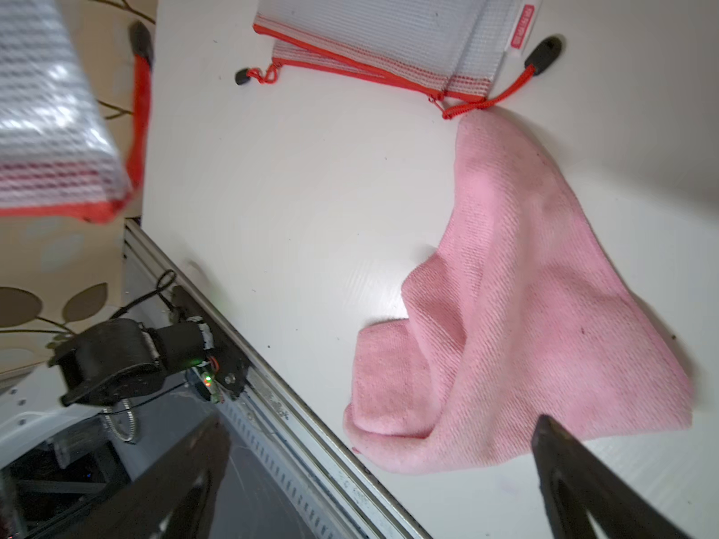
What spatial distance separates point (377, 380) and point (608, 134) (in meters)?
0.24

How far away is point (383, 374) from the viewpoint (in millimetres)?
272

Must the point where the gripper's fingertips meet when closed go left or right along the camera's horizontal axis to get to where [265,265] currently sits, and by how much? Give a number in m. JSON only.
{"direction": "left", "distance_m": 0.113}

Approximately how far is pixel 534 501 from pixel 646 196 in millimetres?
210

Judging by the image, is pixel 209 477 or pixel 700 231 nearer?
pixel 209 477

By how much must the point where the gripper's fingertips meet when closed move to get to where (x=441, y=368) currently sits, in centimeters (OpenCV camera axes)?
(6.1, 2.3, 14.0)

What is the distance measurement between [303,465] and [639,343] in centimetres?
35.7

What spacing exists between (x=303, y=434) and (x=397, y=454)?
15.5cm

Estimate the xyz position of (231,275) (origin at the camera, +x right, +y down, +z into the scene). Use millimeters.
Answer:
(-164, 7, 396)

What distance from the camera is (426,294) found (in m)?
0.24

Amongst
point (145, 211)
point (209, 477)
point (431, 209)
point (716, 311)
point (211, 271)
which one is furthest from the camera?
point (145, 211)

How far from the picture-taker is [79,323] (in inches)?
25.60

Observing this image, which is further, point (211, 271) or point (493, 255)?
point (211, 271)

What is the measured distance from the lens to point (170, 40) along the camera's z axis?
405 millimetres

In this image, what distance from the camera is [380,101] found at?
0.25 meters

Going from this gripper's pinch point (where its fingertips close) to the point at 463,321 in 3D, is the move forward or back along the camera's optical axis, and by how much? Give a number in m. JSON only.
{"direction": "forward", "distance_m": 0.134}

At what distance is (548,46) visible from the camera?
0.18 metres

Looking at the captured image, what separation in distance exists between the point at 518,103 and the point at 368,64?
12.3cm

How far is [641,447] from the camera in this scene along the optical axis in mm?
177

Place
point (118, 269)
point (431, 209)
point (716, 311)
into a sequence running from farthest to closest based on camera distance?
1. point (118, 269)
2. point (431, 209)
3. point (716, 311)

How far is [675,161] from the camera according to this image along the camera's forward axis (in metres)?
0.16

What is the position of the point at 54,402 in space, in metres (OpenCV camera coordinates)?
(-0.338, 0.138, 0.352)

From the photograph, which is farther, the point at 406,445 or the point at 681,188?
the point at 406,445

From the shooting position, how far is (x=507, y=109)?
0.650 ft

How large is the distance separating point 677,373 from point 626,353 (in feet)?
0.08

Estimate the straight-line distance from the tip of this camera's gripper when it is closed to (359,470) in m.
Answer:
0.27

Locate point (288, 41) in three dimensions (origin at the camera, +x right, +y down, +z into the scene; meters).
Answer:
(-0.067, -0.202, 0.289)
